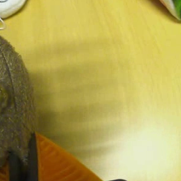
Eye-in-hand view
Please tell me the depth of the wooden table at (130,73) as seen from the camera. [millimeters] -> Roughly 339 millimeters
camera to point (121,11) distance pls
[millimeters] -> Roughly 376 millimeters
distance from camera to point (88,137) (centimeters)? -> Roughly 31.4 centimeters
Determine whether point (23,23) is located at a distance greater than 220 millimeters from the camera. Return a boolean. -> True
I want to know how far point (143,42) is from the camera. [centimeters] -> Roughly 35.4 centimeters
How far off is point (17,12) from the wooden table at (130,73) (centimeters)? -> Roughly 28.9 centimeters
